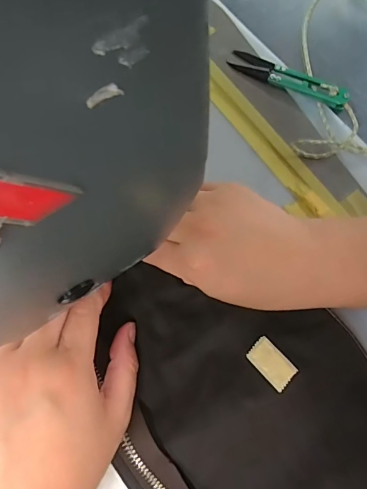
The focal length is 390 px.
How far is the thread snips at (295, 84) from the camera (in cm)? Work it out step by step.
Edge pixels: (232, 53), (349, 100)
Physical span ≈ 10.8 cm
Apparent span = √((349 - 232)² + (100 - 53)²) = 126 px
Depth = focal length · physical span / apparent span = 390 · 10.8 / 126 = 33.4 cm
